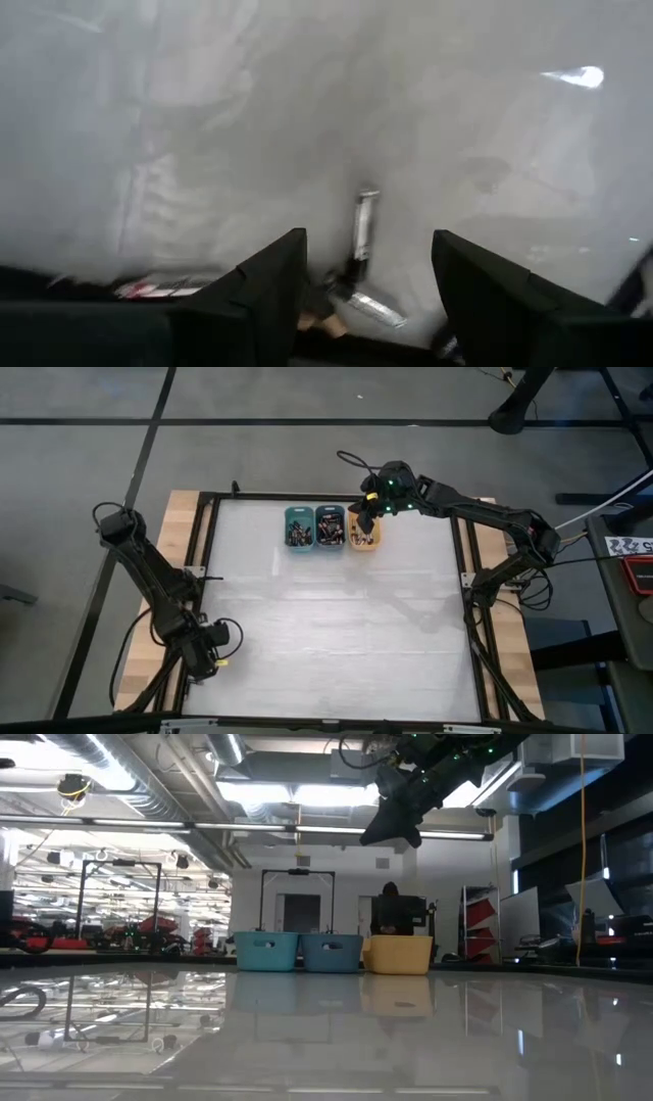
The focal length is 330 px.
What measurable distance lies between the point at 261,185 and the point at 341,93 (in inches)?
1.93

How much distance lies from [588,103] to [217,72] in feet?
0.503

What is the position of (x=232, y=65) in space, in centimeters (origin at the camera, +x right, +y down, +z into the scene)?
(-3.5, -4.3, 11.7)

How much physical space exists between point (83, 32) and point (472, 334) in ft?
0.480

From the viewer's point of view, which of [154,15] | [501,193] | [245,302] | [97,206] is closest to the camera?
[245,302]

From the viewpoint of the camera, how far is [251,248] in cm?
14.5

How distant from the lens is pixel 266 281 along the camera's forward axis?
7.0 cm

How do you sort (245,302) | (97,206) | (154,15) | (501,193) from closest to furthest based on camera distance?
(245,302) → (154,15) → (97,206) → (501,193)

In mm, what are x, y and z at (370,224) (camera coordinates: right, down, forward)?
(18, 17, 148)

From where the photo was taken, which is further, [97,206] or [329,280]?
[329,280]

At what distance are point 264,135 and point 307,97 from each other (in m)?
0.022

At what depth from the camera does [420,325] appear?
176 millimetres

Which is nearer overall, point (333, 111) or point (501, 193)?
point (333, 111)

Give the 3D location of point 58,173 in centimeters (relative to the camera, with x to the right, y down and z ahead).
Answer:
(-10.1, -0.5, 12.2)

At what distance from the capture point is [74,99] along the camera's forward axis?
11.4 cm

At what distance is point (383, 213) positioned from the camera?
14.7 centimetres

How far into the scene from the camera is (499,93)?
13.4 cm

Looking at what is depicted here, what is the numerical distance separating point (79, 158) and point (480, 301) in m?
0.140

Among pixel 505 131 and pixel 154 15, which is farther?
pixel 505 131

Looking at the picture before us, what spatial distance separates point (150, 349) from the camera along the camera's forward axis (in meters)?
0.036

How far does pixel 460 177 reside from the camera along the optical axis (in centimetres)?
14.6

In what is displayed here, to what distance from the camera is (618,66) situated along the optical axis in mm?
136

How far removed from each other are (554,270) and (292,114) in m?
0.160
